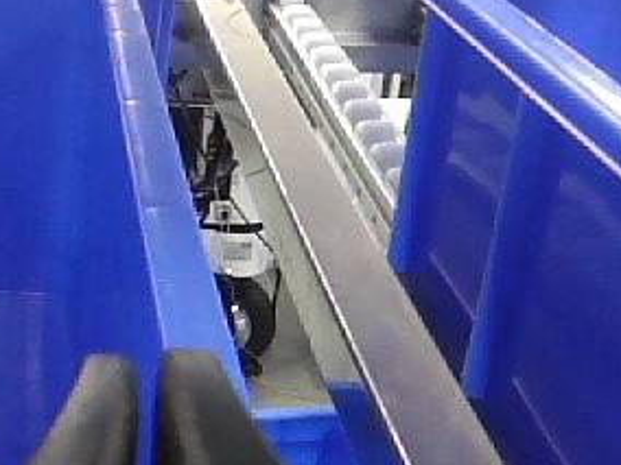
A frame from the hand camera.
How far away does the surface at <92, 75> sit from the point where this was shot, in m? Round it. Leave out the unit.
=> 0.43
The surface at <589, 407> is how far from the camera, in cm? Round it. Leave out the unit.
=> 40
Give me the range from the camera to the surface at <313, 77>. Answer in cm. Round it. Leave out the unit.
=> 85
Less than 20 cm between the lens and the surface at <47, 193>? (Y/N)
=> N
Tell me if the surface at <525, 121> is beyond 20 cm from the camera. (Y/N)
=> Y
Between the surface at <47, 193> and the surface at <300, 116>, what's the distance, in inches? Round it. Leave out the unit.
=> 8
